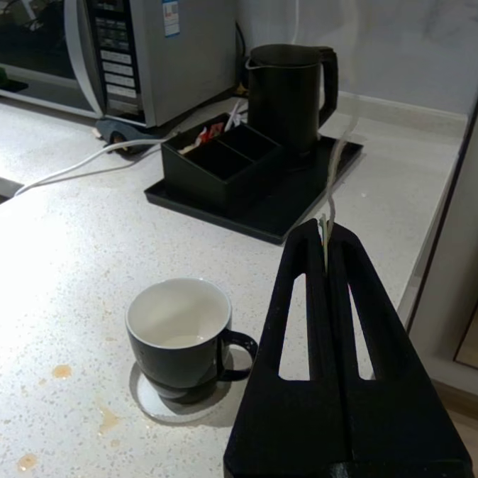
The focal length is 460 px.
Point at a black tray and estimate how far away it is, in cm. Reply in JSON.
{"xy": [267, 220], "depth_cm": 68.5}
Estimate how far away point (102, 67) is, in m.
0.820
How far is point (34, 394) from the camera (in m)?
0.439
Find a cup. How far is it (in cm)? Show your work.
Location: (179, 313)
Edge pixels: (161, 282), (214, 388)
Apparent size = √((214 - 161)² + (388 - 282)²) = 119 px
Real size ≈ 11.1 cm
Depth = focal length · real size / apparent size = 460 · 11.1 / 119 = 42.9 cm
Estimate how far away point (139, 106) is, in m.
0.836
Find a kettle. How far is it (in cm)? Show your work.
Location: (286, 115)
Edge pixels: (292, 45), (292, 152)
Apparent size = 152 - 45 = 107 px
Real size ≈ 17.5 cm
Depth = focal length · real size / apparent size = 460 · 17.5 / 107 = 75.2 cm
